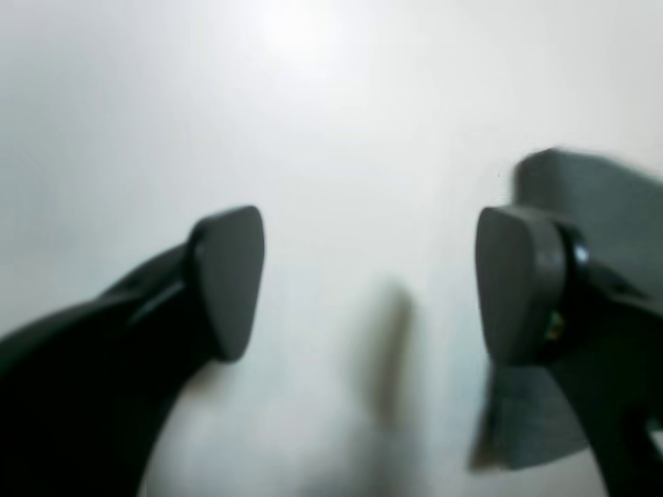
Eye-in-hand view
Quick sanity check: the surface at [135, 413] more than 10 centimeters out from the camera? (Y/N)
N

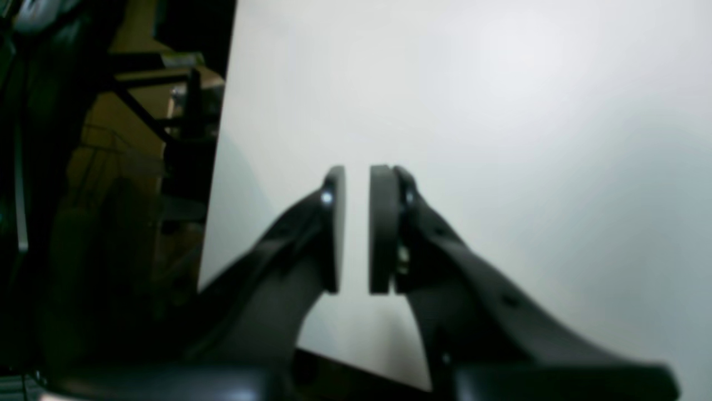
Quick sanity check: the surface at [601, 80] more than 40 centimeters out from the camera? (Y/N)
N

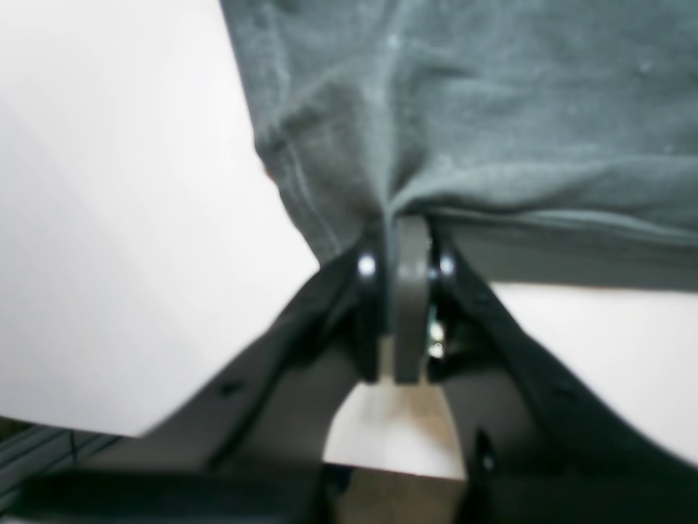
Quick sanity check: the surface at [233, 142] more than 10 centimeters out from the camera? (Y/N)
Y

